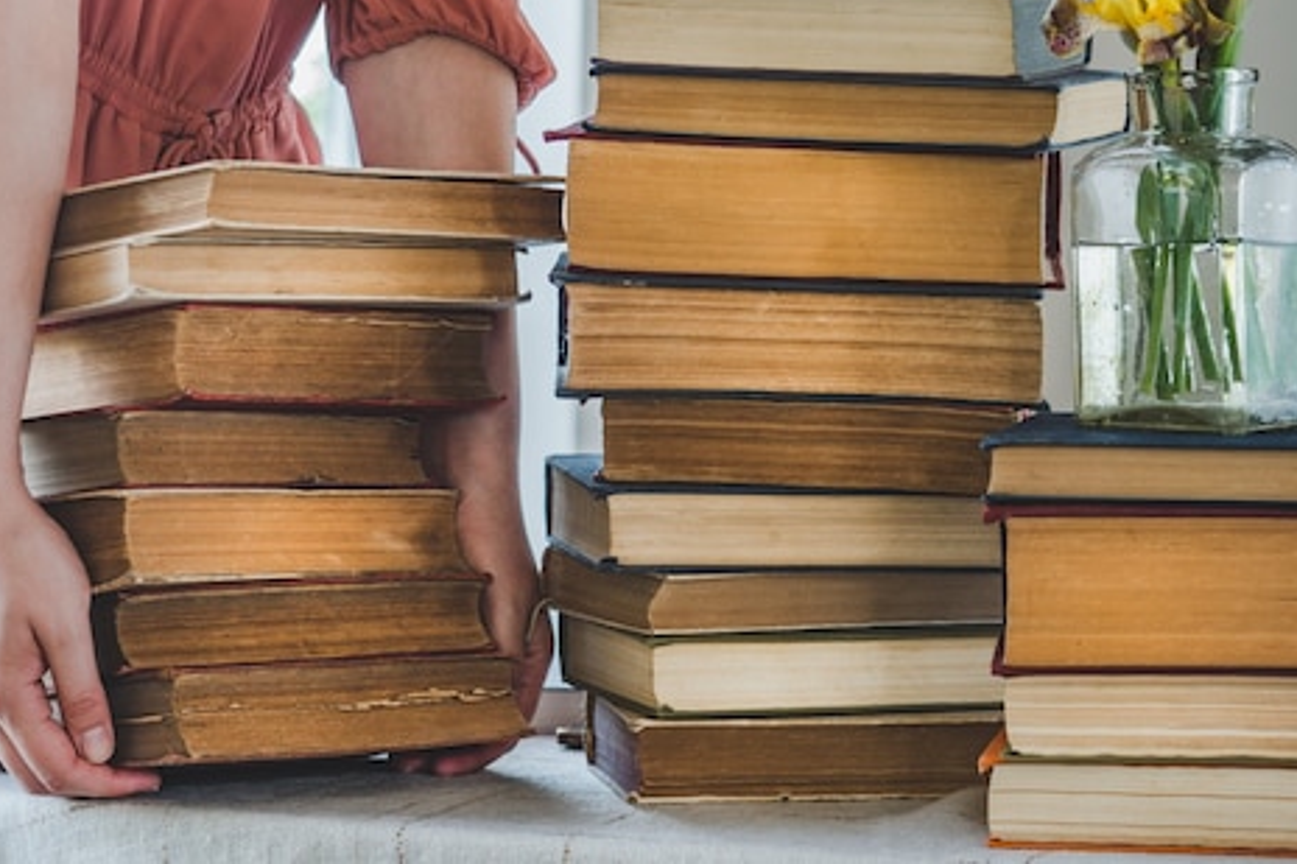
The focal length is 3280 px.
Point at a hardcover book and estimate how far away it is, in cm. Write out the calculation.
Location: (862, 107)
Edge pixels: (599, 102), (1125, 113)
Apparent span = √((1125 − 599)² + (113 − 102)²) = 526 px
Actual span ≈ 20.4 cm
Distance = focal length × actual span ÷ apparent span = 3280 × 20.4 ÷ 526 = 127.2 cm
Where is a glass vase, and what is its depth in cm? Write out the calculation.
Location: (1194, 267)
Edge pixels: (1186, 71), (1203, 429)
Apparent span = √((1203 − 1186)² + (429 − 71)²) = 358 px
Actual span ≈ 14.1 cm
Distance = focal length × actual span ÷ apparent span = 3280 × 14.1 ÷ 358 = 129.2 cm
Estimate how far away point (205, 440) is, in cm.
127.2
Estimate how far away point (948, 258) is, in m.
1.272
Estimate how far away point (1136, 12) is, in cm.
124.5
